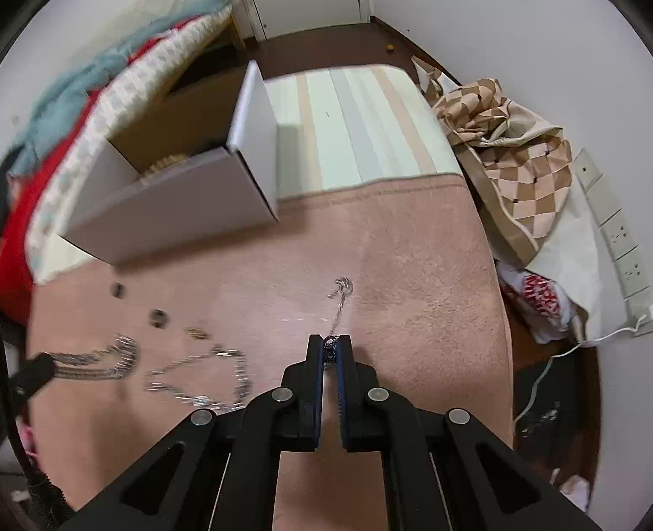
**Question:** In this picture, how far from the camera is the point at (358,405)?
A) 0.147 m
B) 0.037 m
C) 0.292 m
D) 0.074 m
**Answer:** D) 0.074 m

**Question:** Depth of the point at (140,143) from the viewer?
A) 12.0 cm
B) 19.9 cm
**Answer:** B) 19.9 cm

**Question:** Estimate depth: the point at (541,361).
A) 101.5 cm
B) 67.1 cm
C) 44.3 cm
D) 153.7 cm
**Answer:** C) 44.3 cm

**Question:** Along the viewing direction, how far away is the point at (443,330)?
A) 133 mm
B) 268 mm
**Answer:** A) 133 mm

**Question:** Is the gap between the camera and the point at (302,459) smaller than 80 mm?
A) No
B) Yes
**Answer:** A) No

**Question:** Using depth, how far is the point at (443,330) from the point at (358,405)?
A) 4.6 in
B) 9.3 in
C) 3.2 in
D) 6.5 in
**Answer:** C) 3.2 in

